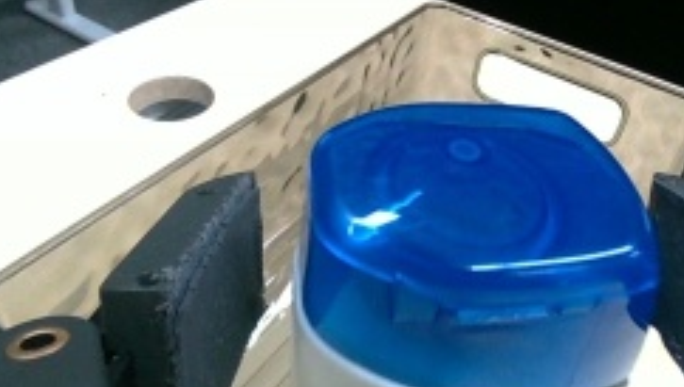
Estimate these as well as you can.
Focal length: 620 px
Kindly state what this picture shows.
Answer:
The picture shows a pale container with a glossy blue lid between the black jaws of a gripper, with a light brown bin behind it.
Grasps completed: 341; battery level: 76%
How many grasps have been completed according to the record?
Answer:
The record states that 341 grasps have been completed.
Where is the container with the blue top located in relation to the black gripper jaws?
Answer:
The container is between the two black gripper jaws.
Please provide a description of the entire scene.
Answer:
A container with a translucent blue lid and a pale body is positioned between two black gripper jaws. Behind it are the light brown walls of a bin with an oblong cut-out in one side. A white surface with a round hole lies to the left, and the background is dark.
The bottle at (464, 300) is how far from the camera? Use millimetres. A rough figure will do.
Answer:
81 mm
